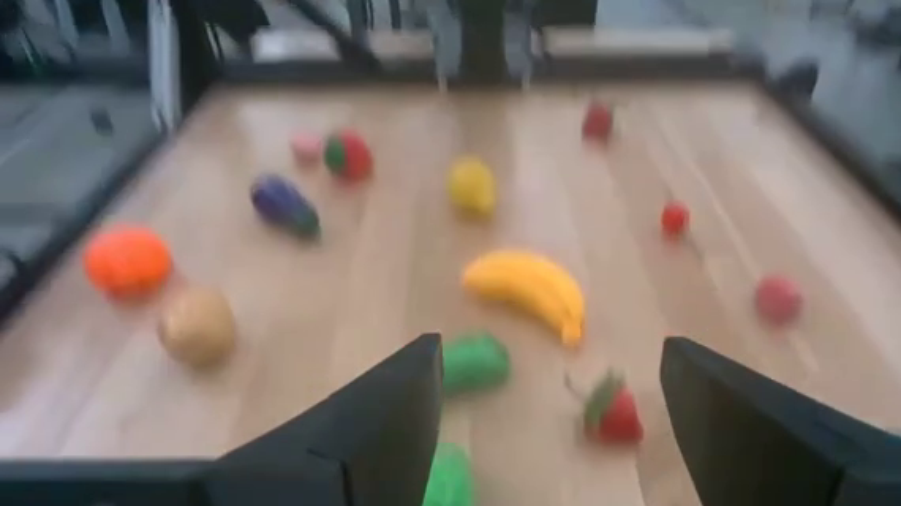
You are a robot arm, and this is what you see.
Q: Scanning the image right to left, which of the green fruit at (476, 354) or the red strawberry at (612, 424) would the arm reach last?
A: the green fruit
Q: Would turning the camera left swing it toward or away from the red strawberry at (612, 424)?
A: away from
